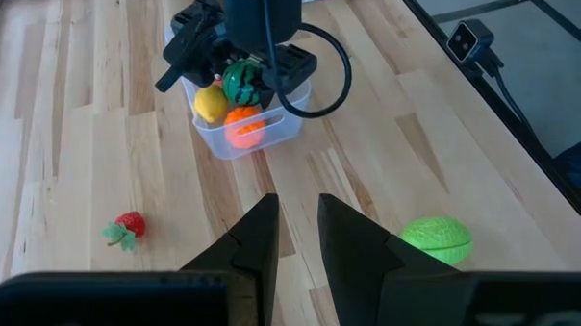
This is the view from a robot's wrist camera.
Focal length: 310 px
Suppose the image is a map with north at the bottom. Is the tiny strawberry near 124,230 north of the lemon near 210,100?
yes

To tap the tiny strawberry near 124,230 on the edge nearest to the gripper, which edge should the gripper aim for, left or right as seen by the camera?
right

